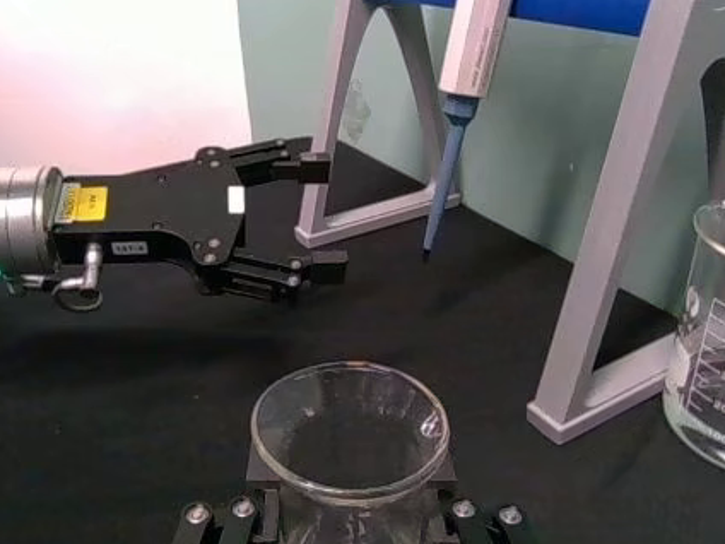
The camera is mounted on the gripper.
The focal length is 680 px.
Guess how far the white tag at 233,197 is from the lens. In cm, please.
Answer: 34.9 cm.
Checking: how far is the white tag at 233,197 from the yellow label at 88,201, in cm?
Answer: 7.4 cm.
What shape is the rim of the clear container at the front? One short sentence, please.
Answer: The rim is round.
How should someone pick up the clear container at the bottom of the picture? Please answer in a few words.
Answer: Gently, since it looks fragile.
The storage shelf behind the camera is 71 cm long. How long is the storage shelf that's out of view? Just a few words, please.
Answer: 71 cm
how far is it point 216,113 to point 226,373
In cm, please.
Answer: 73.0 cm.
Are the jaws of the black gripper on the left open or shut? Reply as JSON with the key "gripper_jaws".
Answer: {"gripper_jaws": "open"}
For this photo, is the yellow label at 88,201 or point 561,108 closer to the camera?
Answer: The yellow label at 88,201.
